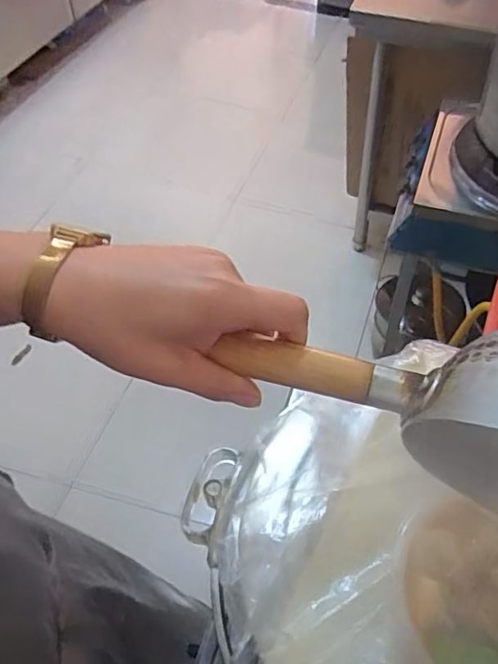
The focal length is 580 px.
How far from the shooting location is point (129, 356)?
278mm

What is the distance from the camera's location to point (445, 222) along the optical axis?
3.595 feet

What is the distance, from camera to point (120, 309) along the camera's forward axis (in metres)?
0.269

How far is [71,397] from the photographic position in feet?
5.611

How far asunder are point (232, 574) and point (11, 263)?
27.7 cm

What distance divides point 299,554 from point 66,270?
1.008 feet

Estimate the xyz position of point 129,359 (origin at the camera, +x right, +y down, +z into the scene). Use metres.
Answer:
(-0.054, 0.014, 0.279)

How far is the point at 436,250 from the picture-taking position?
1.175 meters

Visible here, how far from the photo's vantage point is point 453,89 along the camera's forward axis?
1.376 metres

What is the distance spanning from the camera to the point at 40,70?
2.635 meters

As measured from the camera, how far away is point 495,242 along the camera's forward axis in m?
1.088

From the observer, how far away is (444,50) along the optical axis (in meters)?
1.323

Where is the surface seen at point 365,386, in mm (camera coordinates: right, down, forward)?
(61, 29, 290)

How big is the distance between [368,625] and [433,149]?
108.8cm

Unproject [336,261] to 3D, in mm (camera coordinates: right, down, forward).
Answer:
(330, -251, 2094)

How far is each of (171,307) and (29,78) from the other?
2.714 meters
